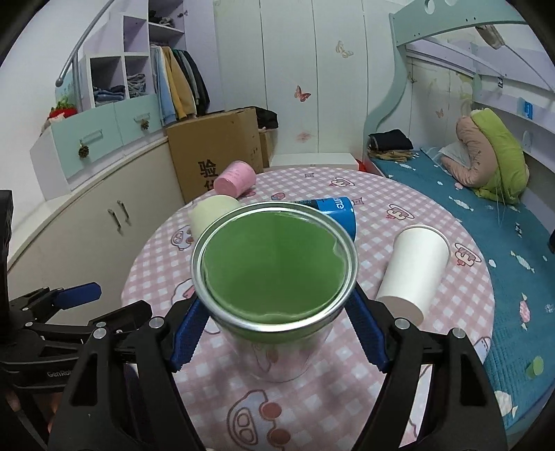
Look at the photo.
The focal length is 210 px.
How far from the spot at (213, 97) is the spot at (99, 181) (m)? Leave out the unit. 1.16
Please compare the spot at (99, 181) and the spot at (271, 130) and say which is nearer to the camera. spot at (99, 181)
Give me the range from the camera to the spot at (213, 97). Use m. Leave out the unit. 1.40
